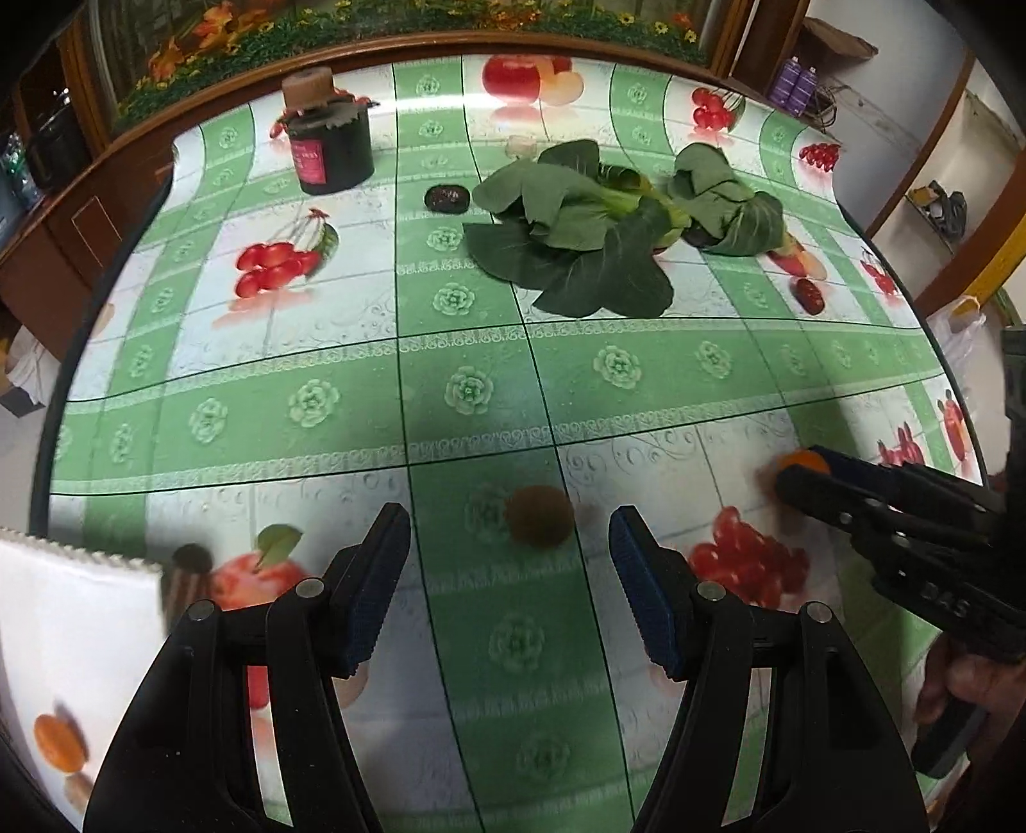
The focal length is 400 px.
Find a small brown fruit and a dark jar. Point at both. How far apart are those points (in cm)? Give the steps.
Small brown fruit: pixel (538, 516), depth ≈ 14.5 cm
Dark jar: pixel (331, 150), depth ≈ 19.4 cm
Gap across the image ≈ 24.5 cm
Depth gap = 19.4 − 14.5 = 4.9 cm
Distance = √(gap across the image² + depth gap²) = √(24.5² + 4.9²) = 25.0 cm
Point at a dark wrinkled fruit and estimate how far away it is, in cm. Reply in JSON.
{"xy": [447, 198], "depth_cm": 20.6}
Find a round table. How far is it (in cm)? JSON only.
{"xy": [449, 396], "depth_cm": 16.3}
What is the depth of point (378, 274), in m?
0.191
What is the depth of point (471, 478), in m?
0.149
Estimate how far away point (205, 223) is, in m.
0.209
